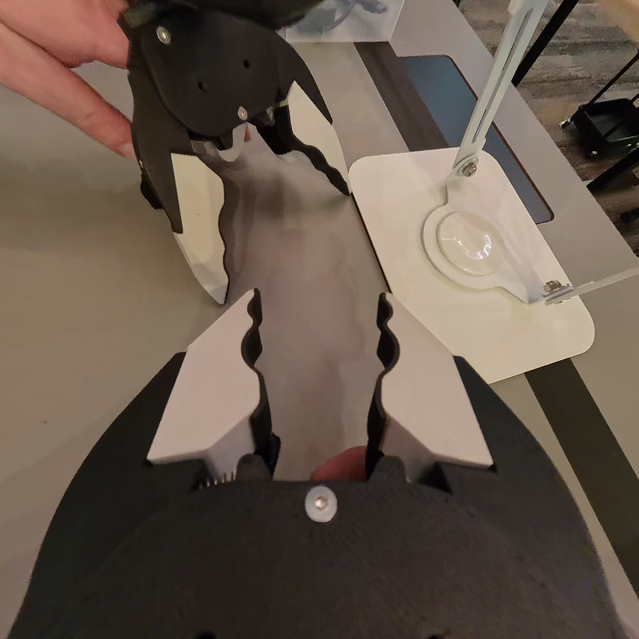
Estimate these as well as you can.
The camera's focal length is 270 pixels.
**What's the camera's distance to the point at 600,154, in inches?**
About 59 inches from the camera.

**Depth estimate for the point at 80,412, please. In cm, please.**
That's 16 centimeters.

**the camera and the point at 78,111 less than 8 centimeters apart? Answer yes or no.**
no

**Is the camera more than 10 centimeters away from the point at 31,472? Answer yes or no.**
yes

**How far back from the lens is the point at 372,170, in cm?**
Looks like 25 centimeters.

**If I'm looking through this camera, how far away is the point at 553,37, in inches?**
About 72 inches.

